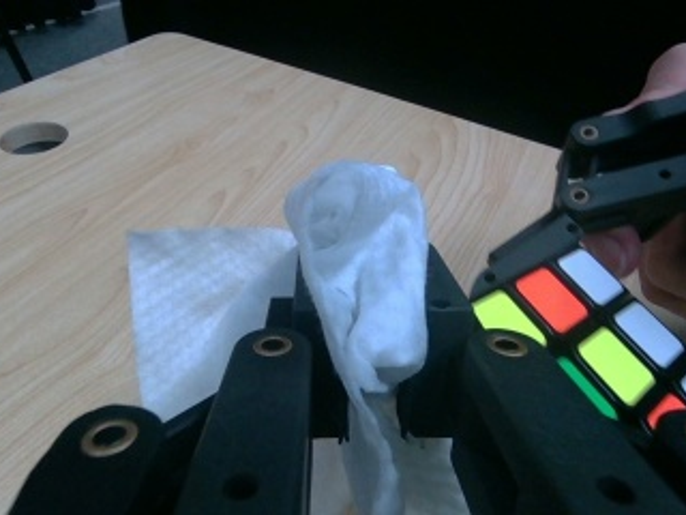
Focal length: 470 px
Would you say point 560,383 or point 20,273 is farther from the camera?
[a] point 560,383 [b] point 20,273
-> [b]
Depth-wise, the bunched white wet wipe near 367,273 or point 436,142: which comes first?
[a] point 436,142 [b] the bunched white wet wipe near 367,273
-> [b]
How far is point 335,41 away from the bunched white wet wipe near 367,273?
[a] 1.228 m [b] 0.839 m
-> [b]
